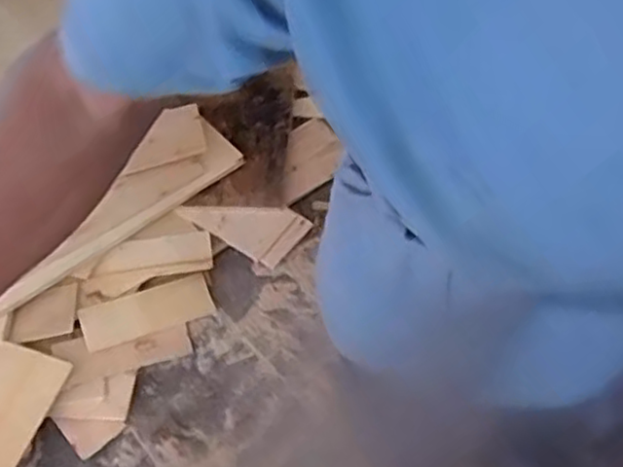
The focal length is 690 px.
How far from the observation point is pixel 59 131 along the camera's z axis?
388 millimetres

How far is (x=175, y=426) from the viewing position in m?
1.41

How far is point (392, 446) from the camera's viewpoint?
4.436 feet

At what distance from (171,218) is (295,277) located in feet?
1.03

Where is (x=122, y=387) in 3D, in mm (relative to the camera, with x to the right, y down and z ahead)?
(-395, 322, 1427)

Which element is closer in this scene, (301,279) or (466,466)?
(466,466)

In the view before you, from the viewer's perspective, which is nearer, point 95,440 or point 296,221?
point 95,440

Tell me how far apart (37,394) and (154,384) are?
234mm

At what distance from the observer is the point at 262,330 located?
4.958 feet

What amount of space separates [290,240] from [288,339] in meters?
0.24

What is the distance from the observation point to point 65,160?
1.302 ft

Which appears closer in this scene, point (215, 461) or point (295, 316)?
point (215, 461)

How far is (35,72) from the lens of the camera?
37.1 cm

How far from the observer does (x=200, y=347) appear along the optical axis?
149.4 cm

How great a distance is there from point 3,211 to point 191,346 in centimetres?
113.6

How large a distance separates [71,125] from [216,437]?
1100 millimetres

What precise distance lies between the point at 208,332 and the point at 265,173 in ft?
1.35

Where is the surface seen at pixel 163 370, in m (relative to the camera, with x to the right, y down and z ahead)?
(-0.317, 0.292, 1.462)

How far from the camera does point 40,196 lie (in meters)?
0.40

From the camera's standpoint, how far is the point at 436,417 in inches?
53.83

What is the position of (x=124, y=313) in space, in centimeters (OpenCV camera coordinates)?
(-41.0, 17.6, 149.5)
